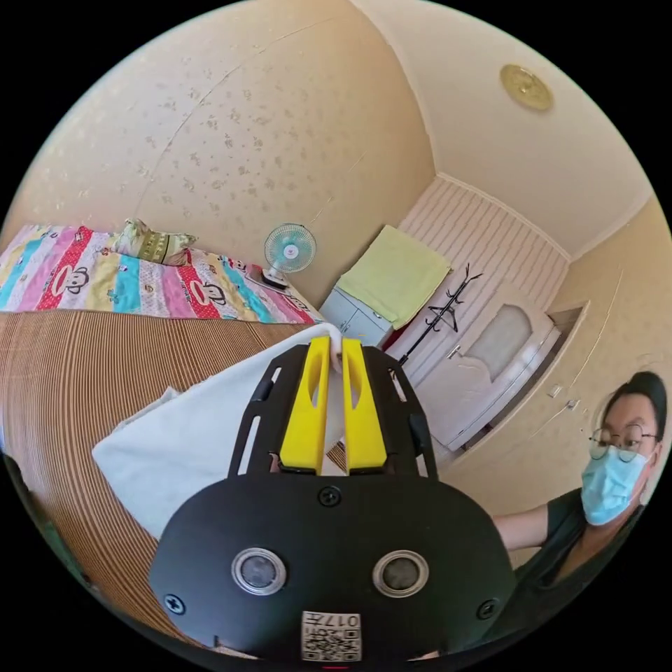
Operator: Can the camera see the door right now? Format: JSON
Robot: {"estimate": true}
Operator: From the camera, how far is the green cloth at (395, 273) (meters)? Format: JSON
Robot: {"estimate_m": 2.62}
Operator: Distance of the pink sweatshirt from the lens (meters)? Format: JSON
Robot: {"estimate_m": null}
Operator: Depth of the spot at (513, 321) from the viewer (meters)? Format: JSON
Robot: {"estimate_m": 2.17}
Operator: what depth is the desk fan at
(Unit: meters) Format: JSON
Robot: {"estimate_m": 1.61}
